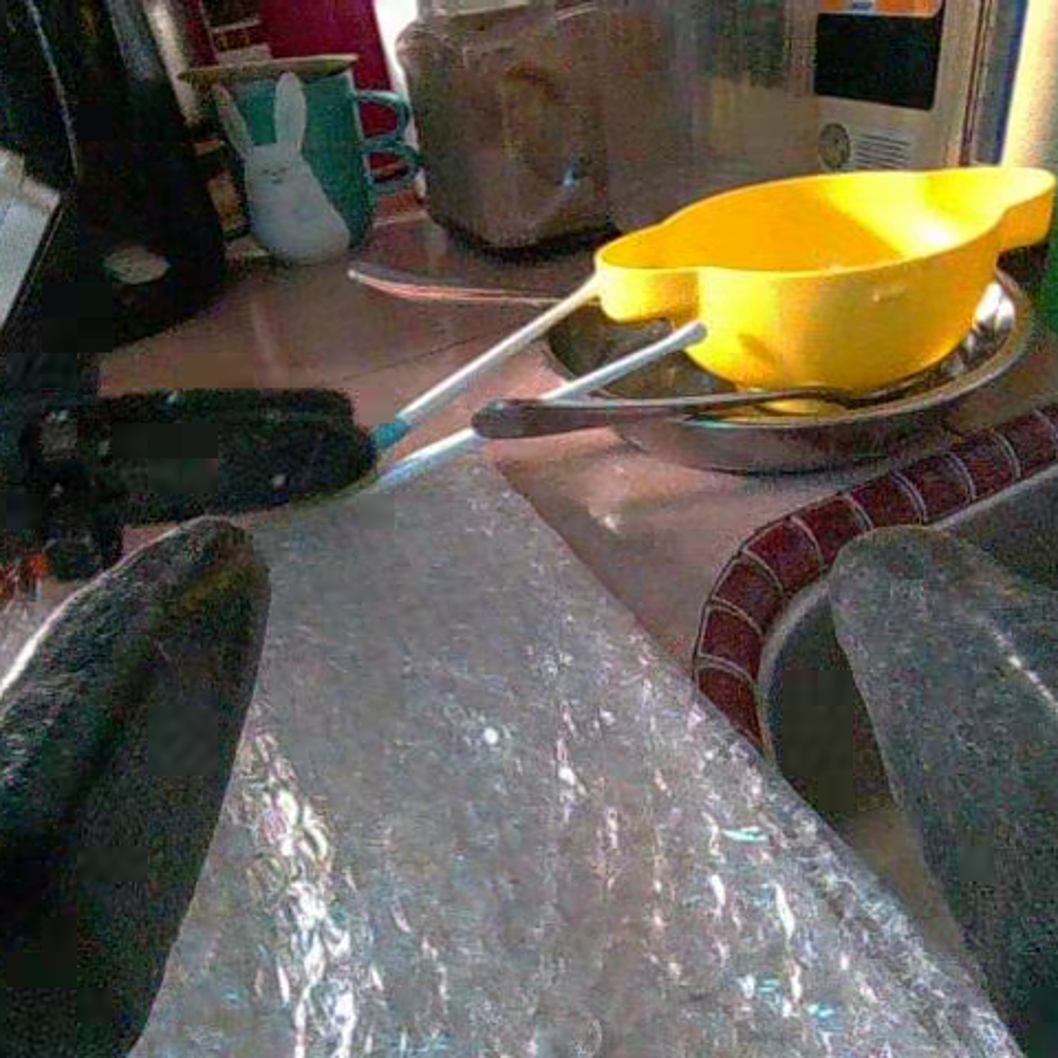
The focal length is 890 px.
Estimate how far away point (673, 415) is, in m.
0.264
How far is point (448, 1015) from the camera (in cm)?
13.9
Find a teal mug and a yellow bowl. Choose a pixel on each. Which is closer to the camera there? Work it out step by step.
Teal mug: at (336, 148), depth ≈ 48.8 cm
Yellow bowl: at (845, 281), depth ≈ 24.6 cm
Depths: 24.6 < 48.8
Closer to the camera: yellow bowl
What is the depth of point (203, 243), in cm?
47.3
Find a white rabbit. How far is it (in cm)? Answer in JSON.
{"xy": [296, 221], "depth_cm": 50.5}
